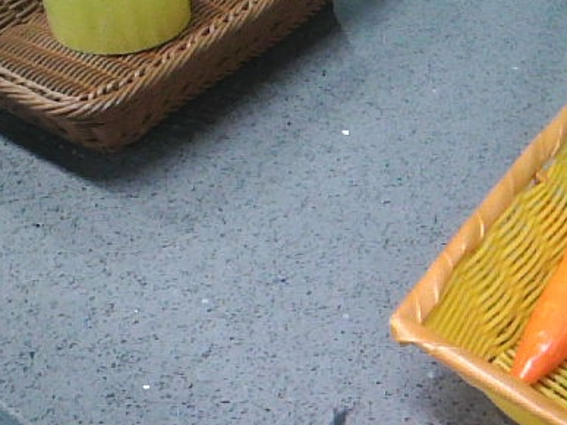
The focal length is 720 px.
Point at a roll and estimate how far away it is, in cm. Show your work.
Location: (104, 9)
Edge pixels: (46, 10), (189, 10)
Size in pixels = 189 - 46 = 143 px
True size ~ 10.5 cm
Distance = focal length * true size / size in pixels = 720 * 10.5 / 143 = 52.9 cm
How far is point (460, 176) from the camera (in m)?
0.480
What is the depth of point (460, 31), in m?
0.603
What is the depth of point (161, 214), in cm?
45.6
